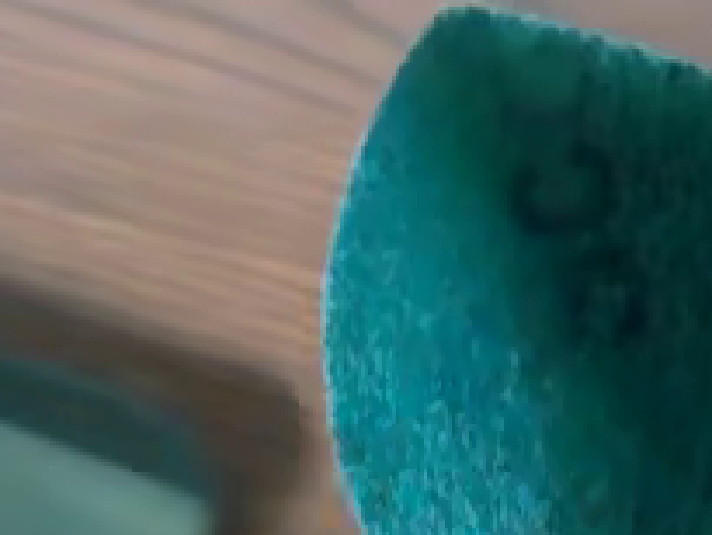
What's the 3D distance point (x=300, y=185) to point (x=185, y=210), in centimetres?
3.1 cm
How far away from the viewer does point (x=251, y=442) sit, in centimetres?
28.4 cm
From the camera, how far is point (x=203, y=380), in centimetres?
29.4 cm
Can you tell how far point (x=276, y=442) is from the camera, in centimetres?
28.3 cm
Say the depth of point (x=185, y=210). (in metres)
0.319 m
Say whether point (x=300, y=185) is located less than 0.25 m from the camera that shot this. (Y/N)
N
